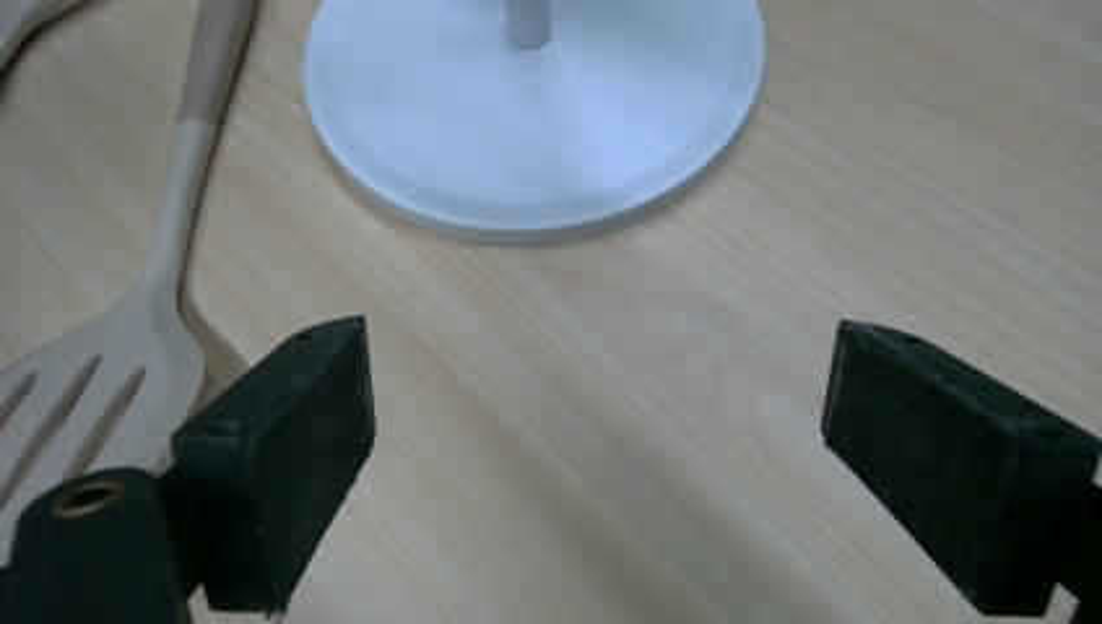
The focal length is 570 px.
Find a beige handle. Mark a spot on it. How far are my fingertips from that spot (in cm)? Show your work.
Where the fingertips would meet: at (594, 355), depth: about 11.2 cm
Beige handle: at (209, 81), depth: about 25.1 cm
Forward = object depth - fingertip depth = 25.1 - 11.2 = 13.9 cm
Right of the fingertips: about -16.1 cm
Down from the fingertips: about -11.2 cm
Distance = sqrt(forward^2 + right^2 + down^2) = sqrt(13.9^2 + (-16.1)^2 + (-11.2)^2) = 24.0 cm
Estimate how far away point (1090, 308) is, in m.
0.202
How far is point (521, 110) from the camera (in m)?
0.235
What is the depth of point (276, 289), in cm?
22.3
